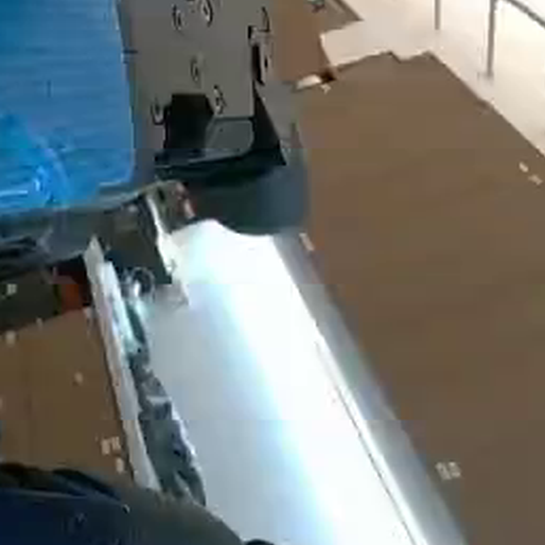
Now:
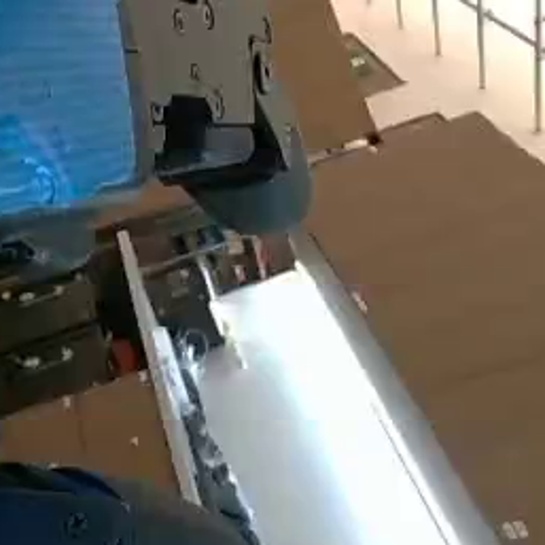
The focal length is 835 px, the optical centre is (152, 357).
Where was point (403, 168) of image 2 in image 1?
[357, 110]
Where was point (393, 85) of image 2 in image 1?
[348, 22]
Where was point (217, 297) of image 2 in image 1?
[165, 234]
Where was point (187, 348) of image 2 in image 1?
[133, 286]
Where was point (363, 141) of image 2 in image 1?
[316, 78]
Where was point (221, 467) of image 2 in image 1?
[165, 405]
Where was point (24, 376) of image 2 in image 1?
out of view
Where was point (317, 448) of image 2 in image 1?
[260, 387]
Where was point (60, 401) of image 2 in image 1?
[3, 336]
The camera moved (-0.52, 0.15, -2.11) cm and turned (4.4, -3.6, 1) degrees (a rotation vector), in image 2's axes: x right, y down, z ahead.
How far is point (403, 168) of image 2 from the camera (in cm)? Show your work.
Same point in image 1: (357, 110)
Lens distortion: small
With the camera's turn undone = (357, 110) rotated by (-4.4, 3.6, -1) degrees = (405, 171)
Shift in y = 171 - 168 = 3 px, too small to triangulate
Estimated depth ~ 305.4 cm
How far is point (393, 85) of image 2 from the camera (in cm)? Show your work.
Same point in image 1: (348, 22)
Lens distortion: small
With the camera's turn undone = (348, 22) rotated by (-4.4, 3.6, -1) degrees = (393, 86)
Shift in y = 86 - 85 = 1 px, too small to triangulate
Estimated depth ~ 401.9 cm
